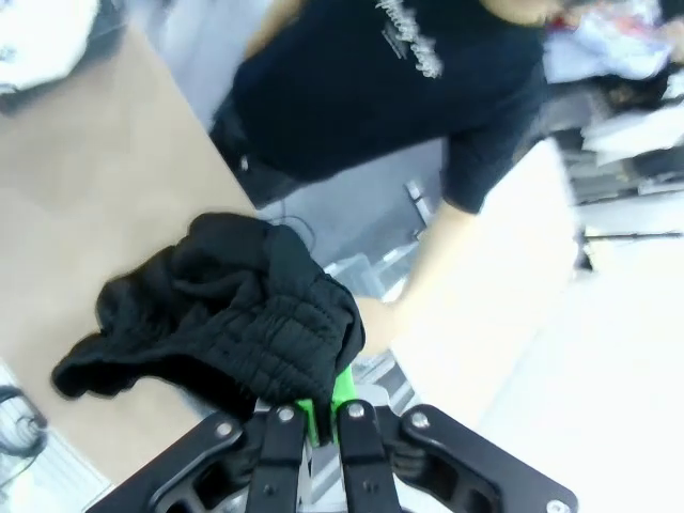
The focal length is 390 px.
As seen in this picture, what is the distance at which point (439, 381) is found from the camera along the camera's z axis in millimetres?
1070

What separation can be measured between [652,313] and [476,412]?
1.215 metres

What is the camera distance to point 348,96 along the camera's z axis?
62.1cm

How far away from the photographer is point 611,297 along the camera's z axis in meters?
1.817

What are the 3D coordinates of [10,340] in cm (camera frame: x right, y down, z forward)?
(-59.9, 13.4, 50.6)

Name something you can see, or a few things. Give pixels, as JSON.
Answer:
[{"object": "bunched black cloth", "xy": [230, 322]}]

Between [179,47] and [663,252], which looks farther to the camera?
[663,252]

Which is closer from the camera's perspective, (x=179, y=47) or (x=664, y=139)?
(x=179, y=47)

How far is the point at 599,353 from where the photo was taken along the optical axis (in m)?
1.589

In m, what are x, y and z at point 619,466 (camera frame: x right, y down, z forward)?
(1.041, 0.758, 1.064)

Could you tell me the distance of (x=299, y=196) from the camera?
1842 mm

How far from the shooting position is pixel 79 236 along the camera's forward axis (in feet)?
1.932

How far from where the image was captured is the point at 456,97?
1.747ft

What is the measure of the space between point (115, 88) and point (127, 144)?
12.4 centimetres

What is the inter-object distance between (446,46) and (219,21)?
1.585m

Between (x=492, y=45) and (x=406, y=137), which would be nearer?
(x=492, y=45)

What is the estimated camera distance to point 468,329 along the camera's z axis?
3.738 ft

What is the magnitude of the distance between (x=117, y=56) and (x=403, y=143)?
59.8cm
